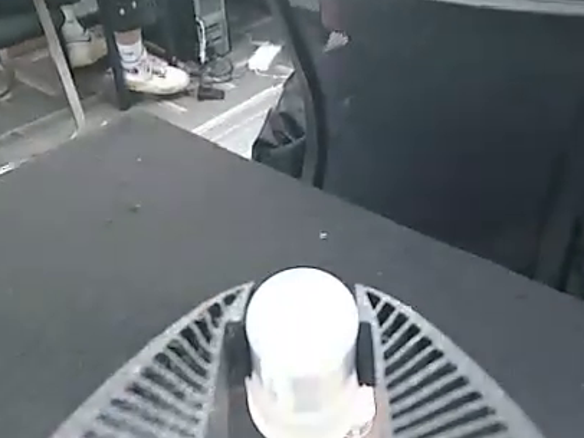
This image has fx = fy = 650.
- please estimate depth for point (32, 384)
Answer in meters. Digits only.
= 0.513
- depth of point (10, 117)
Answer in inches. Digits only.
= 88.5
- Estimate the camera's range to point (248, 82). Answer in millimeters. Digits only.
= 2349
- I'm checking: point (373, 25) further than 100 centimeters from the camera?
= no
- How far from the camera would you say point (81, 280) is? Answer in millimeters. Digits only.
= 592
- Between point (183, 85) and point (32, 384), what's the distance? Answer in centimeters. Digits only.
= 188.2
